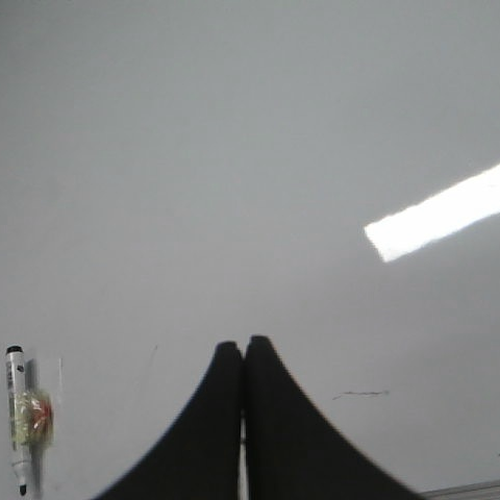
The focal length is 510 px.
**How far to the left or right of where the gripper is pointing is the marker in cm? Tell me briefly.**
It comes to 19.0 cm to the left.

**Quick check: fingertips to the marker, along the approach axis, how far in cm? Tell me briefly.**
I'd say 25.3 cm.

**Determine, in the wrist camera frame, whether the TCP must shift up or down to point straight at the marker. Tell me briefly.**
Down, in the image.

